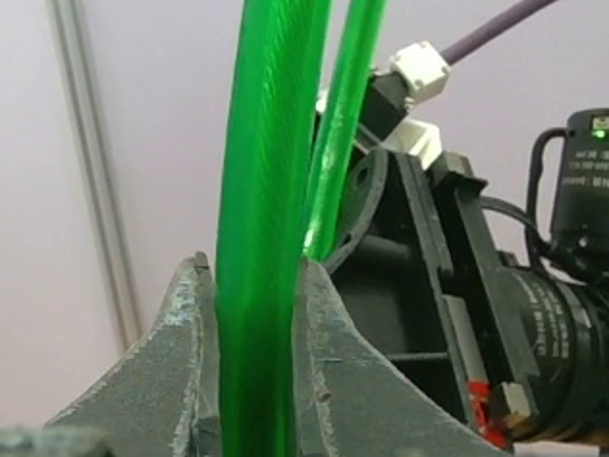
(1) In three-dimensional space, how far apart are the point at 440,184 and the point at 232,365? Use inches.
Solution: 6.7 in
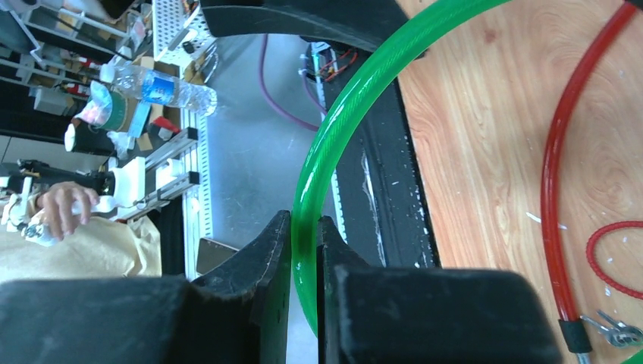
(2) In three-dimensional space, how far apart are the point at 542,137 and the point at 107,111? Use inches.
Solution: 116.9 in
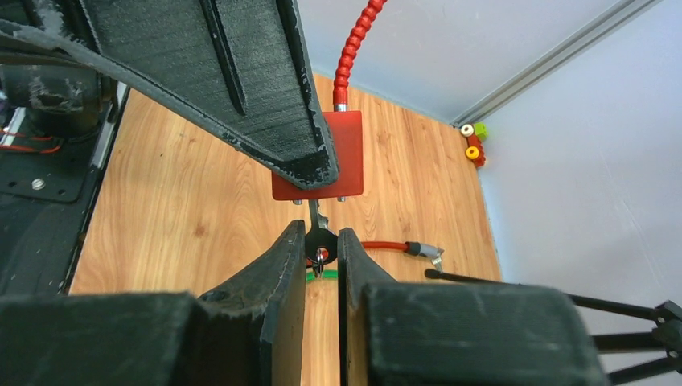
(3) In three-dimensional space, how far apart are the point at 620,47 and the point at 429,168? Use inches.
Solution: 15.7 in
